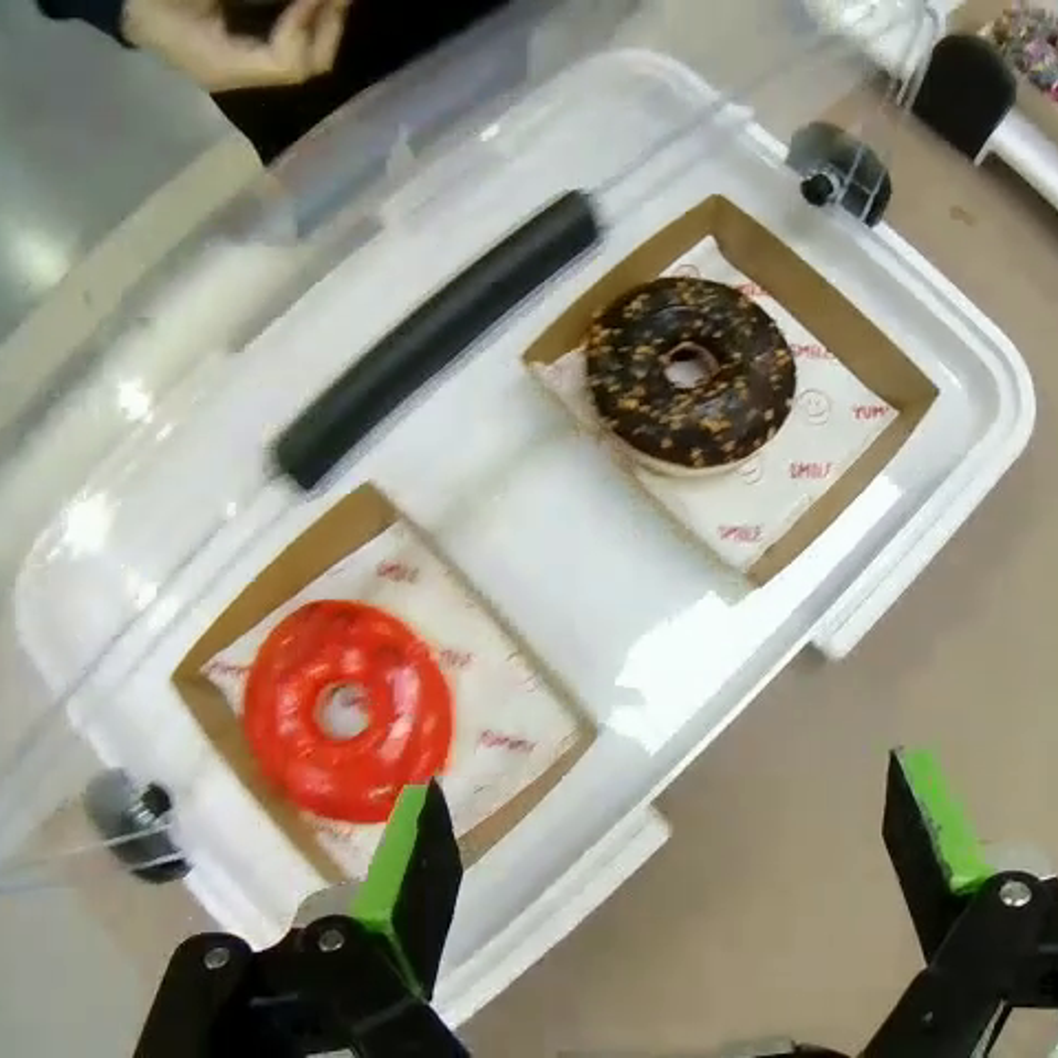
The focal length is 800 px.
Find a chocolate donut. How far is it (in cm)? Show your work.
Location: (710, 340)
Edge pixels: (617, 300), (762, 445)
Size in the image = √((762 - 617)² + (445 - 300)²) = 205 px
Physical size ≈ 9.1 cm
Depth = focal length · physical size / size in the image = 800 · 9.1 / 205 = 35.5 cm
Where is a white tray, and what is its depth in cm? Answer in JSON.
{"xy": [653, 633], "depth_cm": 34.4}
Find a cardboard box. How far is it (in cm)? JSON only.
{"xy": [754, 252], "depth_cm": 36.5}
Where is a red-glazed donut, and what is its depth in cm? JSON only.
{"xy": [333, 649], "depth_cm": 30.3}
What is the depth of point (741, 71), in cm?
18.9
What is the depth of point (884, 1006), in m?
0.326
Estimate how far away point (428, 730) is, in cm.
30.3
